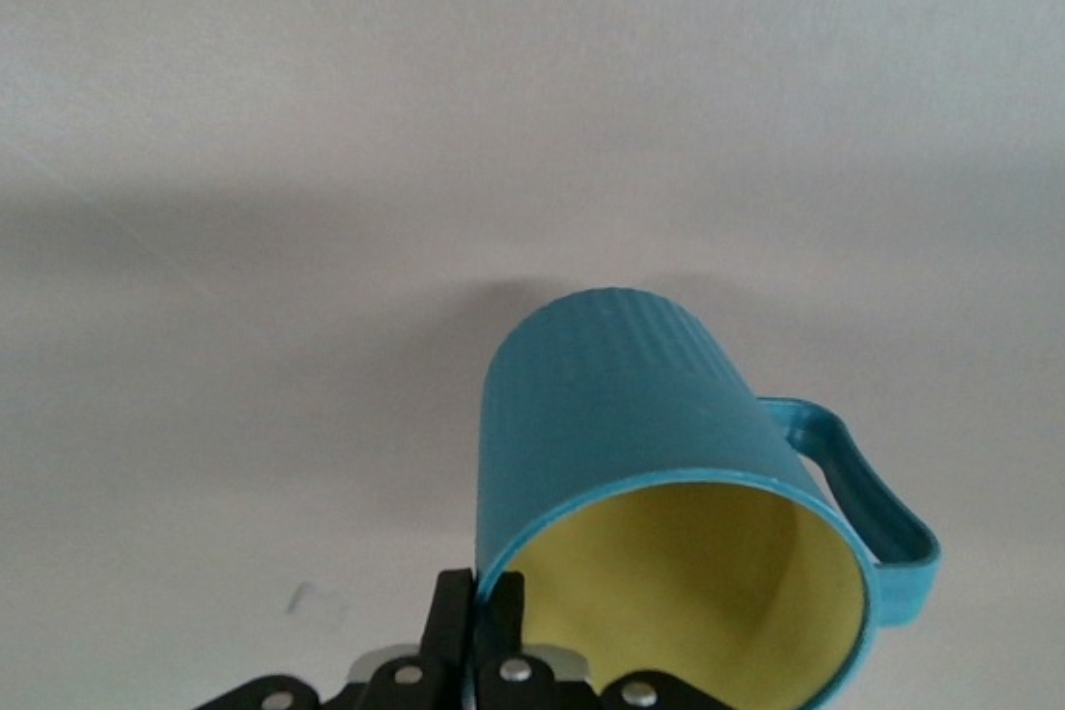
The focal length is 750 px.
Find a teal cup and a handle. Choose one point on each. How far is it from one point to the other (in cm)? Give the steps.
Teal cup: at (664, 519), depth ≈ 21.8 cm
Handle: at (903, 546), depth ≈ 17.1 cm
Difference across the image ≈ 4.7 cm
Depth difference = 21.8 - 17.1 = 4.7 cm
Total distance = √(difference across the image² + depth difference²) = √(4.7² + 4.7²) = 6.6 cm
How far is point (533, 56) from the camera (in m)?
0.254
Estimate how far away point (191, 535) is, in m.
0.316
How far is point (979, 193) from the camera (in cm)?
26.4
